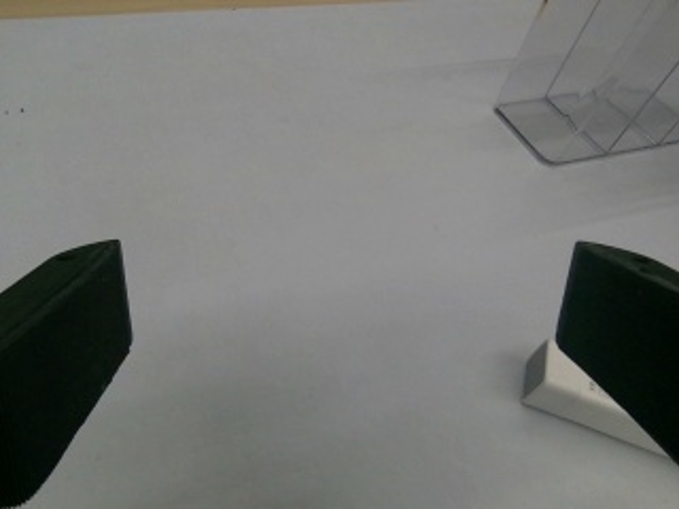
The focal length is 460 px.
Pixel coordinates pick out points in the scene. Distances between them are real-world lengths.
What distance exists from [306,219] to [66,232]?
0.351 ft

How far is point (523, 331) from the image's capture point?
19.8 cm

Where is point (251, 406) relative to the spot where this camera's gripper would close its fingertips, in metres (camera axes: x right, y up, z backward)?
(-0.035, -0.052, -0.050)

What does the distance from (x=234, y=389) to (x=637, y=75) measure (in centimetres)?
25.0

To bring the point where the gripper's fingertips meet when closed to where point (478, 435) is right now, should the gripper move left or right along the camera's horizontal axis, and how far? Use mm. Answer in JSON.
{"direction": "right", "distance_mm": 46}

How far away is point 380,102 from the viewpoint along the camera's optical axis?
0.289 meters

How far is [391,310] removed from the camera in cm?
19.5

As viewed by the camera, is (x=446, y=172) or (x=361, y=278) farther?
(x=446, y=172)

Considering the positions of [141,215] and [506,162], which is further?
[506,162]

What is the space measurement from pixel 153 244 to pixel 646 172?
0.280m

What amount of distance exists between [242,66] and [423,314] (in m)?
0.201

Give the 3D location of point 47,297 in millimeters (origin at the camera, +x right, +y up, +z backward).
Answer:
(-44, -7, -67)

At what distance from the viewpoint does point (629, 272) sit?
0.268ft

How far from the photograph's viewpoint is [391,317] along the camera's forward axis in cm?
19.3

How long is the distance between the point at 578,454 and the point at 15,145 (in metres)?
0.285

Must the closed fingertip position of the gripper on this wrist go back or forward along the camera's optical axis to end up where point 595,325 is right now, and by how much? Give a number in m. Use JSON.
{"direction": "back", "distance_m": 0.023}

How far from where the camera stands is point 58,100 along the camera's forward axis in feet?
0.816

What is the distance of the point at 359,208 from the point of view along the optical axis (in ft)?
0.752

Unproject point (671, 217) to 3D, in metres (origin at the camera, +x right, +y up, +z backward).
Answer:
(0.180, 0.020, -0.259)

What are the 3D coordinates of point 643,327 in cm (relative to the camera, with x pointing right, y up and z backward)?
(5.1, -1.2, -8.0)

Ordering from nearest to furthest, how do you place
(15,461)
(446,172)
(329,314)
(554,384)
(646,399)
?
1. (15,461)
2. (646,399)
3. (554,384)
4. (329,314)
5. (446,172)

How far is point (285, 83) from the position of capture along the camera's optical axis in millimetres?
288

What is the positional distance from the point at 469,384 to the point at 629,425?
54 mm

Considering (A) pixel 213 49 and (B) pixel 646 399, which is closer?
(B) pixel 646 399

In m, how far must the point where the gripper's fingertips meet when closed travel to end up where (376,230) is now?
0.112

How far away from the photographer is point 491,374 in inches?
7.22

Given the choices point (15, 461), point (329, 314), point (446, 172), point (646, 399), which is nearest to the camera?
point (15, 461)
